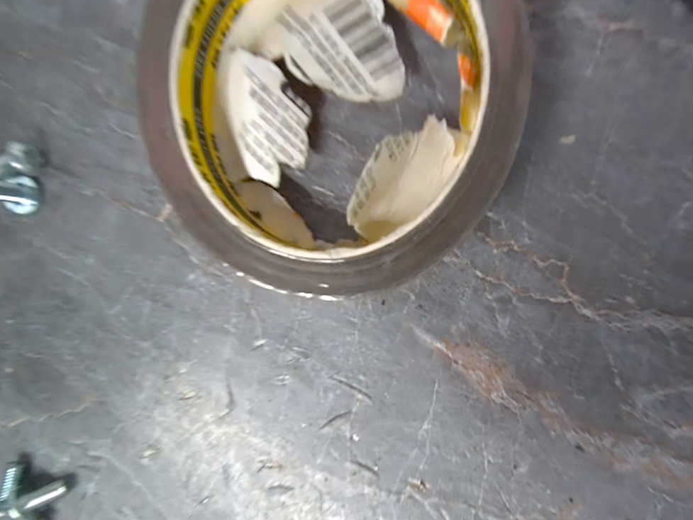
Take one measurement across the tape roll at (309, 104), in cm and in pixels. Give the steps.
Actual span ~ 10.0 cm
Opposite edges: (140, 104), (527, 104)
Span in pixels = 527 - 140 = 387 px
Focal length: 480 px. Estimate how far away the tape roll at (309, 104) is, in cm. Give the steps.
Distance from the camera = focal length * actual span / span in pixels = 480 * 10.0 / 387 = 12.4 cm
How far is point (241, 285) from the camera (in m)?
0.149
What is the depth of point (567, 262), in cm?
13.7
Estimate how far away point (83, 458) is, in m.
0.161
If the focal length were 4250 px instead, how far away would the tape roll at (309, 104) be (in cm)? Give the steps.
Distance from the camera = focal length * actual span / span in pixels = 4250 * 10.0 / 387 = 109.8 cm
